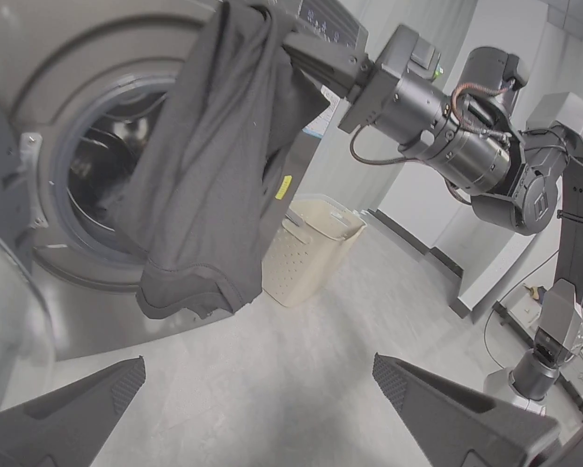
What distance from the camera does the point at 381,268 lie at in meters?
1.614

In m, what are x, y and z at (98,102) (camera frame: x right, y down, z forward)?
(-0.211, -0.151, 0.200)

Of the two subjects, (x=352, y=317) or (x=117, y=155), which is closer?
(x=117, y=155)

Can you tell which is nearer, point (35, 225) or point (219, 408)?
point (35, 225)

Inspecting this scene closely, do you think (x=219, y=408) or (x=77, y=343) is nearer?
(x=77, y=343)

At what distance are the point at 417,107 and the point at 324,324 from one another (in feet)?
2.909

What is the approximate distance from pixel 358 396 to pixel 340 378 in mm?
86

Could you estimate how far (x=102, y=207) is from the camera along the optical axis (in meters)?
0.415

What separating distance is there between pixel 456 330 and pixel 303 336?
123.1cm

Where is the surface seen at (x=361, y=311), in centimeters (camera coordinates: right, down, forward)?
(33.4, 36.1, 110.8)

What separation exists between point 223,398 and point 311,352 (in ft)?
1.146

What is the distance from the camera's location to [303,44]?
15.9cm

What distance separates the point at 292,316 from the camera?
0.884m

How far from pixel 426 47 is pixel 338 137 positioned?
1.377m

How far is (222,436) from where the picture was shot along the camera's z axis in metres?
0.442

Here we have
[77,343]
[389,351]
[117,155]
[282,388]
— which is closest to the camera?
[77,343]

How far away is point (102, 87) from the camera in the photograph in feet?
0.640

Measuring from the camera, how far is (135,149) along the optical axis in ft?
1.626

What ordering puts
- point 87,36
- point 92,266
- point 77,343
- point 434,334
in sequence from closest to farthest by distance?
point 87,36 < point 92,266 < point 77,343 < point 434,334

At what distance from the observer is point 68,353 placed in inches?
14.14

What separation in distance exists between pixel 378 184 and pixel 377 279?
1.134 m

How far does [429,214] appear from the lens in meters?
2.272

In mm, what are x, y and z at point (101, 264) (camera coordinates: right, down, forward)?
(-308, 51, 322)
